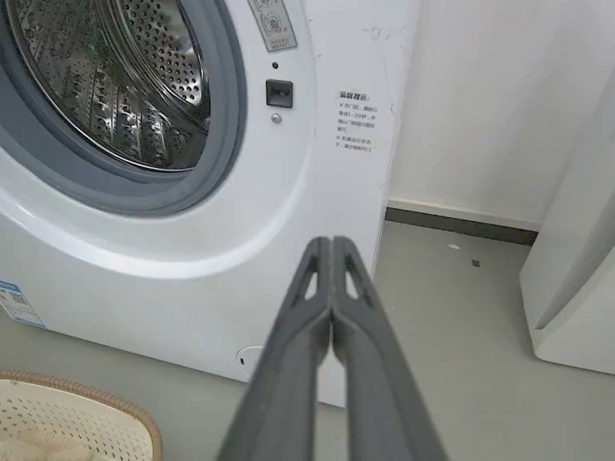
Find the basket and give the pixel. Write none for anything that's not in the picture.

<57, 384>

